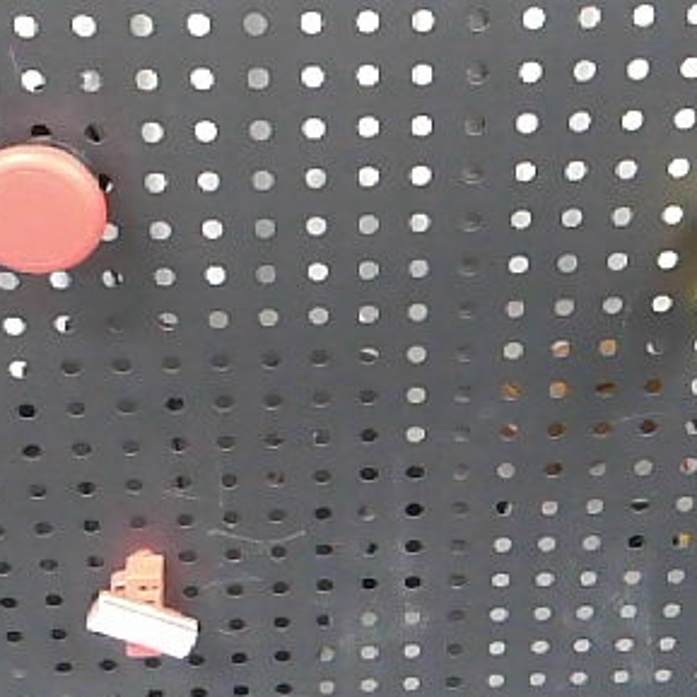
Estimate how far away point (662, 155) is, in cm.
35.8
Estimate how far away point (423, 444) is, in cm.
40.1
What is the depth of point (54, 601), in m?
0.420
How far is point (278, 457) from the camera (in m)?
0.401
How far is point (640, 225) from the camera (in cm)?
36.8
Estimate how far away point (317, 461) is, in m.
0.403
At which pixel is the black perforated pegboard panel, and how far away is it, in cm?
(411, 68), 34.2 cm
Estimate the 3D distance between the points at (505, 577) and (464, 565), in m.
0.016
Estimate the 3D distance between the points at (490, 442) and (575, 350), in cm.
4.4
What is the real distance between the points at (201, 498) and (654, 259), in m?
0.171
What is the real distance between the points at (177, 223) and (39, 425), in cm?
8.6
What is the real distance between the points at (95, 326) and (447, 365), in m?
0.113
